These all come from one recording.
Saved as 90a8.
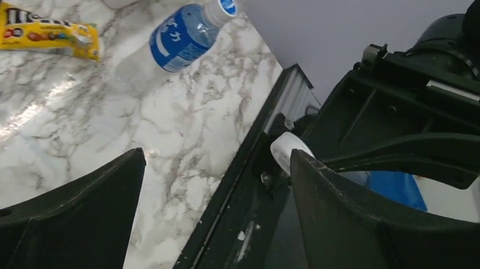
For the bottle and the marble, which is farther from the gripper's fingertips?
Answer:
The marble.
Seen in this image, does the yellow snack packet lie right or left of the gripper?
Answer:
Left.
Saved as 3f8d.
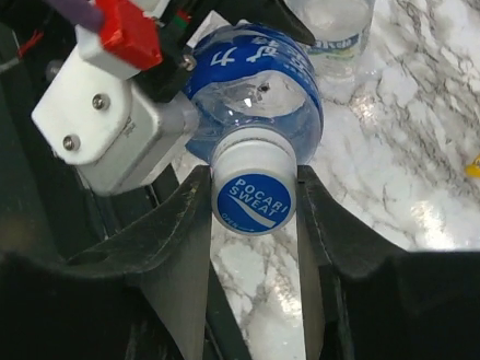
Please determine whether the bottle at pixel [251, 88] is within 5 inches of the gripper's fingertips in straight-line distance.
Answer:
Yes.
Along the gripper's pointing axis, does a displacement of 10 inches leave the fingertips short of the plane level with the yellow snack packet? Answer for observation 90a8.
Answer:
No.
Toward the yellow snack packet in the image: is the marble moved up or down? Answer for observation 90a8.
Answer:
Up.
